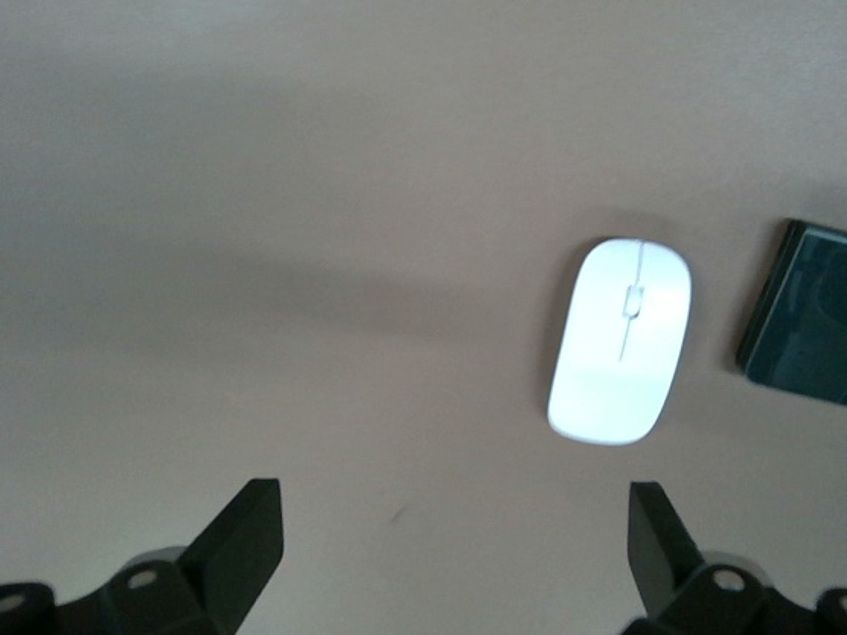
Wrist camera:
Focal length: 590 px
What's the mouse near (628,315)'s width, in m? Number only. 0.055
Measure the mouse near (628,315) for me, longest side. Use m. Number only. 0.109
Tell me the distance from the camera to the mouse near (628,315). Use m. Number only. 0.279
